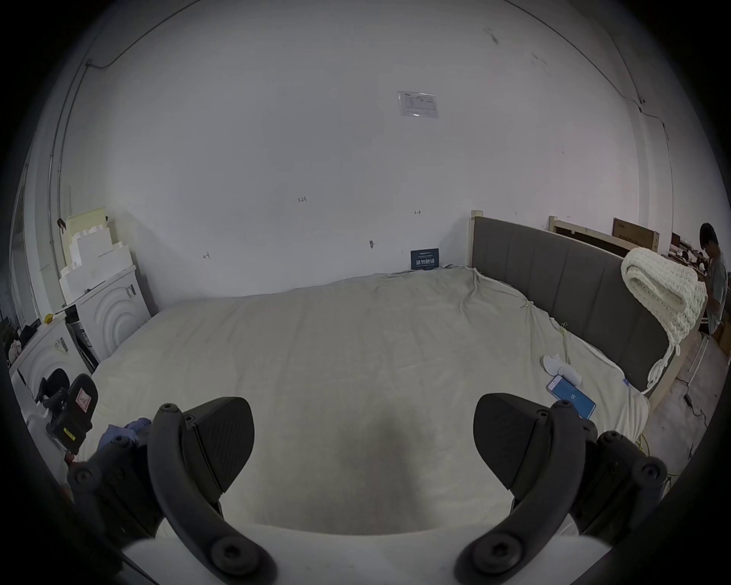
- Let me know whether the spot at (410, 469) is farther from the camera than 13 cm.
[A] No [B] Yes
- B
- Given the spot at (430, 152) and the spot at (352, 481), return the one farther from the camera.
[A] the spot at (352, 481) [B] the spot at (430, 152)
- B
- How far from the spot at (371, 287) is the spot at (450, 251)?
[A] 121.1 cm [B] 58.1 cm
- B
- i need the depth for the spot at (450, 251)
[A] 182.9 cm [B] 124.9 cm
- B
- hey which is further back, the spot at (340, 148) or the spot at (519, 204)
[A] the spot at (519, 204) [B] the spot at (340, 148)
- A
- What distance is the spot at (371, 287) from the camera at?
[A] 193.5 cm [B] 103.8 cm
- B
